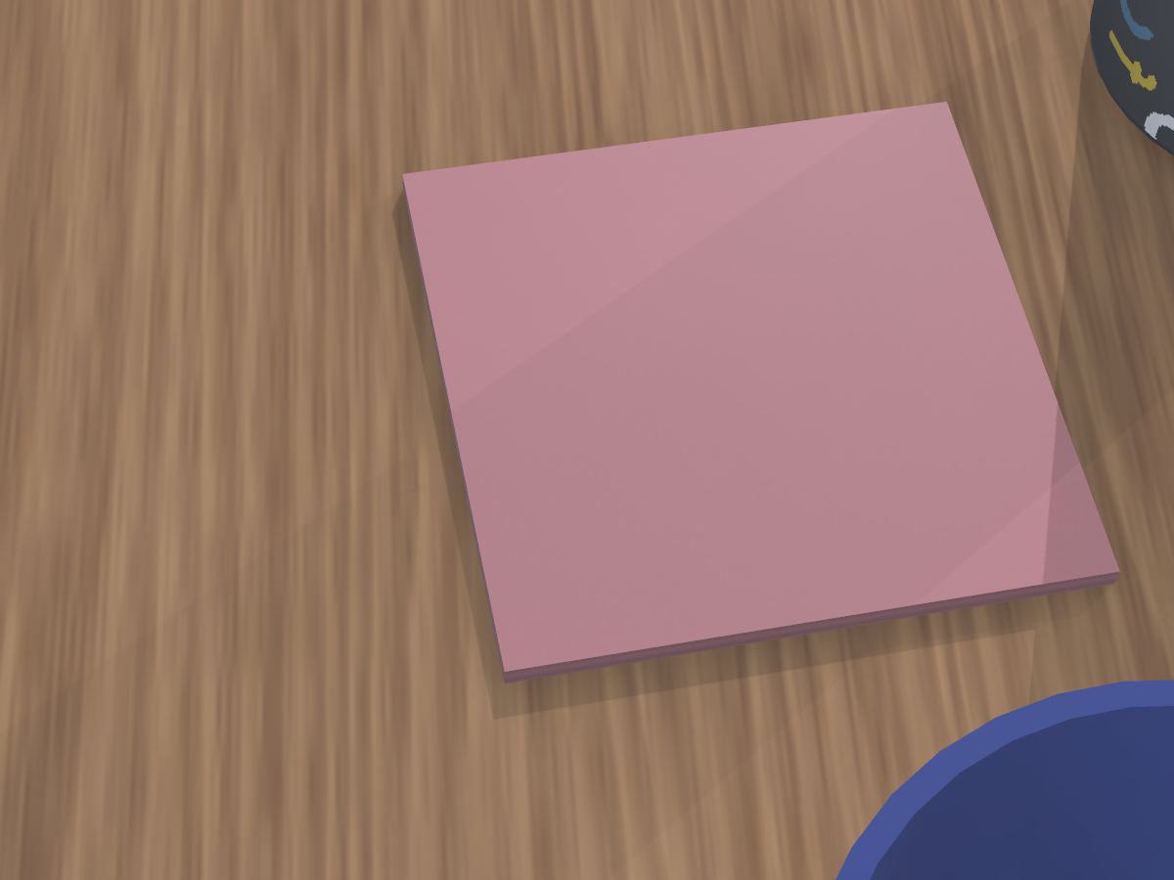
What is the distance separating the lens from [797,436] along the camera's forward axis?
375mm

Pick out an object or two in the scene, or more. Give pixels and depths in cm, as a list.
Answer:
- tile [744,391]: 37.9 cm

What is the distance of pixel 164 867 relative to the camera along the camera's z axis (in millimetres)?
336

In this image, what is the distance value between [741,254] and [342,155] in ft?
0.230

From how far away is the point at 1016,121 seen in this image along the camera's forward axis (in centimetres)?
41.6

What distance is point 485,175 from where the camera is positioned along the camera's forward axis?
0.401 meters

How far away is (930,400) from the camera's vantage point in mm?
379

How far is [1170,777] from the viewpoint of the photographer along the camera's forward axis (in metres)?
0.258

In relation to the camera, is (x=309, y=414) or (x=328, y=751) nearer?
(x=328, y=751)

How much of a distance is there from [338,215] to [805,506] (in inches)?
3.71

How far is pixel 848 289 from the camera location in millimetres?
390

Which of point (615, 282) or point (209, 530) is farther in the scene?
point (615, 282)

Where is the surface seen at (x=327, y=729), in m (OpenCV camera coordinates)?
(-0.038, 0.042, 0.349)

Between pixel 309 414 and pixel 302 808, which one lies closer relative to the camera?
pixel 302 808

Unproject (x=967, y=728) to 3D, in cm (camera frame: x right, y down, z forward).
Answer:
(5.6, 4.2, 35.2)

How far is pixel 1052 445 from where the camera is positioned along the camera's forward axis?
1.231 ft

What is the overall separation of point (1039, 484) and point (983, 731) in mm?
131
